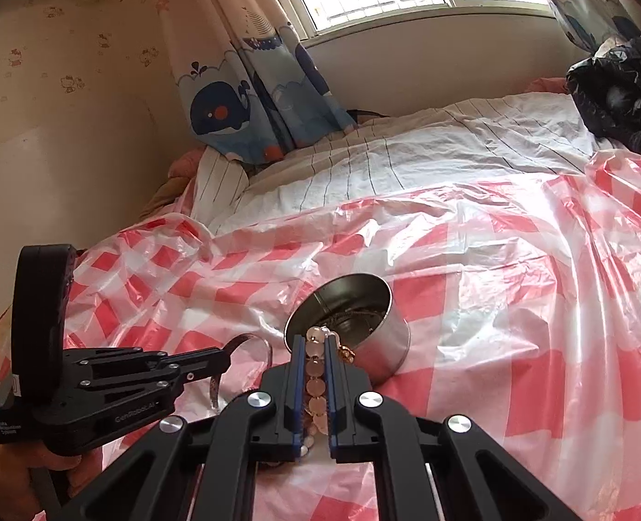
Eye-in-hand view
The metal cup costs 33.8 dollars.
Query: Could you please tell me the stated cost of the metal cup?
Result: 33.8 dollars
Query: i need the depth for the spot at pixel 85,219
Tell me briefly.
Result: 30.2 inches from the camera.
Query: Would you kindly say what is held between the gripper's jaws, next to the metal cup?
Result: A string of beads
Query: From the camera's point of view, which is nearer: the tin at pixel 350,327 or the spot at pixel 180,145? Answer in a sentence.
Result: I'd say the tin at pixel 350,327.
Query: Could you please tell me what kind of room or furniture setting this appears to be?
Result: A bed by a window
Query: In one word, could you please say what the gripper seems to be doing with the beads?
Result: Grasping
